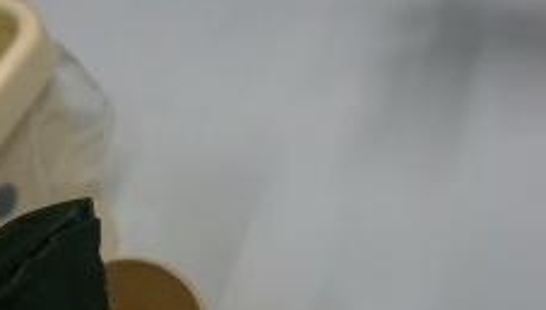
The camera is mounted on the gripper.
true distance the surface at x=434, y=109 to the surface at x=419, y=294: 0.152 meters.
the surface at x=419, y=294 depth: 0.284 meters.
dist the surface at x=532, y=56 to the surface at x=311, y=234: 0.248 meters.
sensor-to-surface at x=434, y=109 distance: 0.380 meters.
the surface at x=37, y=248 depth from viewpoint: 0.074 meters.
sensor-to-surface at x=311, y=234 distance: 0.314 meters.
